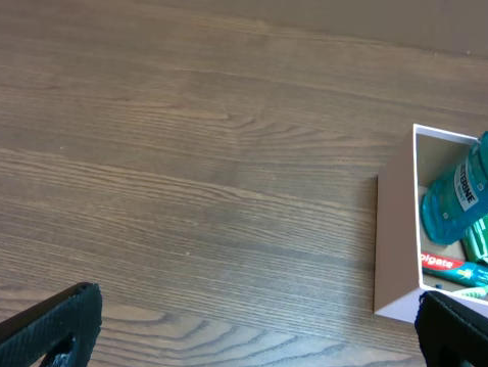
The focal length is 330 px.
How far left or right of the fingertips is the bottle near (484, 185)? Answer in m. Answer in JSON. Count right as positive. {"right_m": 0.216}
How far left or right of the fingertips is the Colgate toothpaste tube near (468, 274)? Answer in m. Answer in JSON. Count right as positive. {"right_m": 0.235}
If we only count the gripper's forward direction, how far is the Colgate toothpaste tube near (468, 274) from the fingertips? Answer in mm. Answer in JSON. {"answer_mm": 214}
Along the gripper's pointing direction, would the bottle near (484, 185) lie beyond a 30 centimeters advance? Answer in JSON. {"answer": false}
